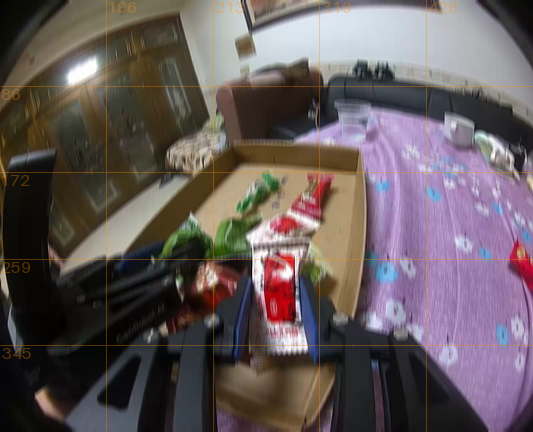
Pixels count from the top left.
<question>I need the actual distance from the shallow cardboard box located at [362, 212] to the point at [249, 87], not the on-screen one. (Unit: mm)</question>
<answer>I'd say 1243 millimetres.</answer>
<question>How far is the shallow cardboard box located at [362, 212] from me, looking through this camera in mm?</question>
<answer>I'd say 164 millimetres.</answer>
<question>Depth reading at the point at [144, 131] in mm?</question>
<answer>Somewhere near 2227 millimetres.</answer>
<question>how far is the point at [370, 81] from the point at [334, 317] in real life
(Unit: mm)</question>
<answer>I get 1628 millimetres.</answer>
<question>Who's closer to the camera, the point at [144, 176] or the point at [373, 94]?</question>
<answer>The point at [373, 94].</answer>
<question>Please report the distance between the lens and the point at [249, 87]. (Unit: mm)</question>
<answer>1038 millimetres, roughly.</answer>
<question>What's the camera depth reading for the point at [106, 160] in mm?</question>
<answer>Its depth is about 1945 millimetres.</answer>
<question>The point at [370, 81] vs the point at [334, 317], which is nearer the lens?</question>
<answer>That's the point at [334, 317].</answer>
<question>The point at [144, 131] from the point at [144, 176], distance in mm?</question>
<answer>I'd say 658 millimetres.</answer>
